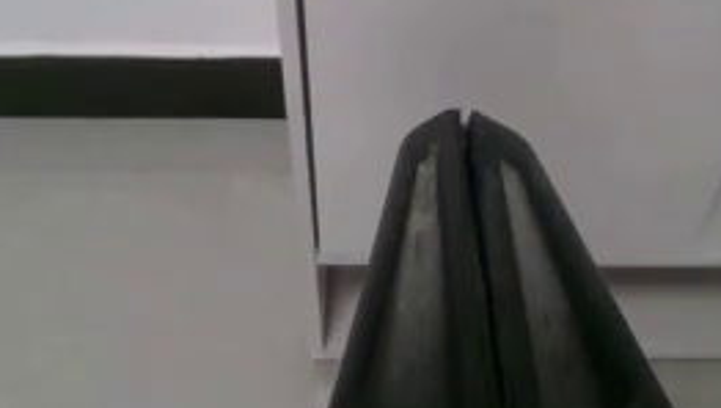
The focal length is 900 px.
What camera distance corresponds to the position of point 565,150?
0.428m

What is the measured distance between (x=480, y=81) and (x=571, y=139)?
0.061m

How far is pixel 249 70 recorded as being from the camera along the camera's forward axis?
65.4 centimetres

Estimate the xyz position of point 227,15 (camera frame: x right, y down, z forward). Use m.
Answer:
(-0.094, -0.132, 0.628)

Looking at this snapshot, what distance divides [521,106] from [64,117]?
40.9cm

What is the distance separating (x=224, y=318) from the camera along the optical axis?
1.978 ft

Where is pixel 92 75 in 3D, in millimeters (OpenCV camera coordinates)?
(-195, -93, 655)

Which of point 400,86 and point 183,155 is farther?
point 183,155

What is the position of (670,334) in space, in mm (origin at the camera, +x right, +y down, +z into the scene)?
(210, 89, 602)

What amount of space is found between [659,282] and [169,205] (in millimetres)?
350

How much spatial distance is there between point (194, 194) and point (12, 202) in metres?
0.130

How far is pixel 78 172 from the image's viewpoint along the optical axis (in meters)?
0.665

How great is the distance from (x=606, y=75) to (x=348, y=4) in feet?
0.398

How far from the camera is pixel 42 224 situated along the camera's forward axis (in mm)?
641

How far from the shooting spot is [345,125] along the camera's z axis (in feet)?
1.349

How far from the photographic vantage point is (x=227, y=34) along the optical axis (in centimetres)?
63.9

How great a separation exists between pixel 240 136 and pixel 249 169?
3.2 cm

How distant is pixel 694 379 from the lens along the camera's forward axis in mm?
597

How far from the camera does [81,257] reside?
628mm
